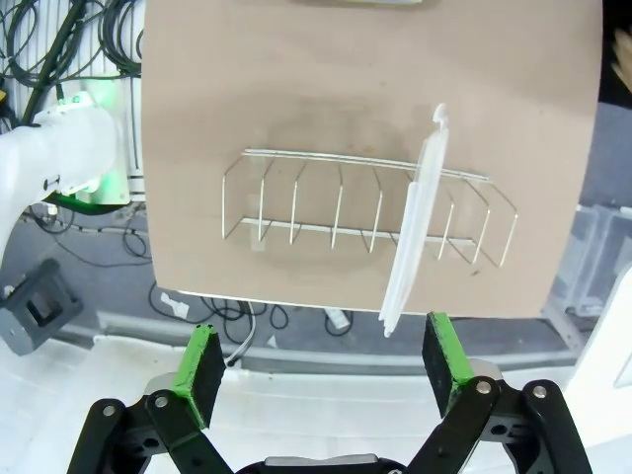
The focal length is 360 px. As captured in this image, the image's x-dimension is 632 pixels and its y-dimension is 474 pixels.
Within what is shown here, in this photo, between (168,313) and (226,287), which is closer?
(226,287)

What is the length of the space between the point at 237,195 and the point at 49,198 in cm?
35.1

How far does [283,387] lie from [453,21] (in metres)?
1.511

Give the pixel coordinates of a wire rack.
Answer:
(365, 211)

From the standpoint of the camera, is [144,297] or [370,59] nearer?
[370,59]

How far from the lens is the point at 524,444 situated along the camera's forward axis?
82 mm

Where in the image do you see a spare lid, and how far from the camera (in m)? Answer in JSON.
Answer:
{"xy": [415, 232], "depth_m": 0.272}

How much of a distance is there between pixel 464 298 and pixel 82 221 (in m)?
1.613

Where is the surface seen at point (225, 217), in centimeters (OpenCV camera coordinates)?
(-11.6, -3.5, 44.8)

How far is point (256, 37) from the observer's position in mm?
355

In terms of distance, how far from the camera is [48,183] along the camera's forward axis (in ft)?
1.342

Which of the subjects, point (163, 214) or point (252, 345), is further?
point (252, 345)

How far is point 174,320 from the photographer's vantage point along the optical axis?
1599 mm

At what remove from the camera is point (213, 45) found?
36.0 cm

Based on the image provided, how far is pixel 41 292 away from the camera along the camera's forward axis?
1526 millimetres

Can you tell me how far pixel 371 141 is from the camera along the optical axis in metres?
0.401

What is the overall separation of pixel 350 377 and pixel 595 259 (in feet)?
4.113

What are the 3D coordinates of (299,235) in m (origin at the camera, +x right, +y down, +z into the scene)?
(-0.021, -0.012, 0.452)

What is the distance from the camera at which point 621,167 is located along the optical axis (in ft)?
3.872
